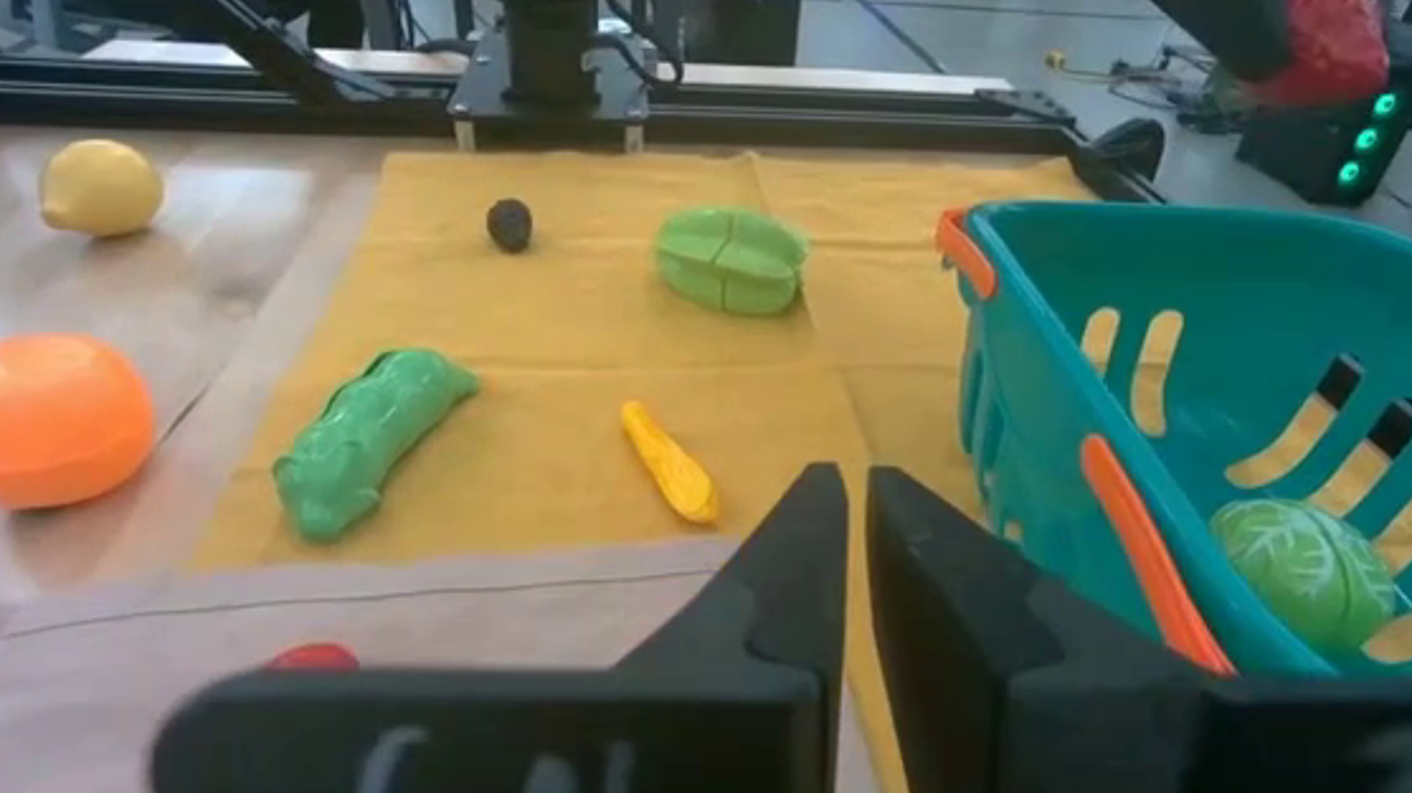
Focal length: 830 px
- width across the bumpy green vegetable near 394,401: 1.1 inches
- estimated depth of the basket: 12.1 inches
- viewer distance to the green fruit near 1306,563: 9.5 inches
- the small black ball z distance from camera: 16.2 inches
